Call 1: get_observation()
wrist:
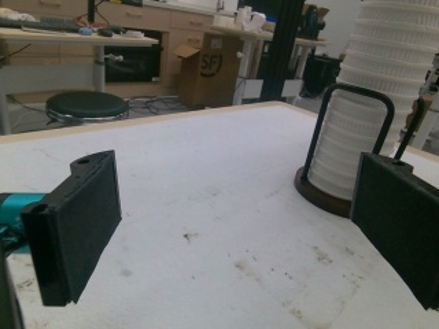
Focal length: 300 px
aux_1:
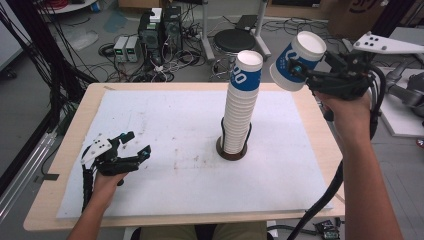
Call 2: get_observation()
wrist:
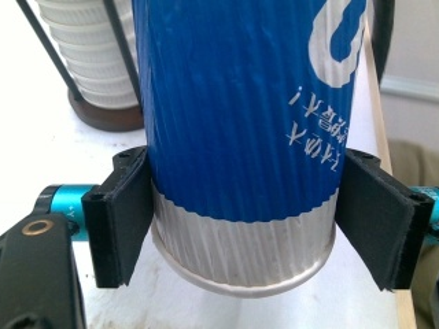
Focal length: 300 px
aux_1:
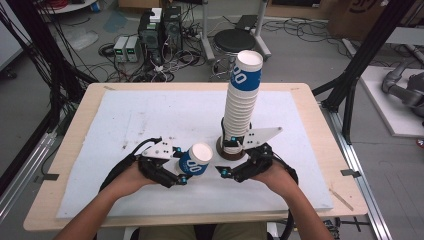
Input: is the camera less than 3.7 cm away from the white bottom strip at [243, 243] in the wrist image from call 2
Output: No
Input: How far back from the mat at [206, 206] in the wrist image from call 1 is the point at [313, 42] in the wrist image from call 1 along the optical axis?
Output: 220.3 cm
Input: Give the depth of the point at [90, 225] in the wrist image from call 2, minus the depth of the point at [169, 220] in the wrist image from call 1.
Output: -19.1 cm
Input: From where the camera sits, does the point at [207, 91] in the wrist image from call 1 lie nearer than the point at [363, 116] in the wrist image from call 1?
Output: No
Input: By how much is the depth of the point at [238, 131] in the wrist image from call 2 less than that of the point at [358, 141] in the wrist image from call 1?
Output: 23.2 cm
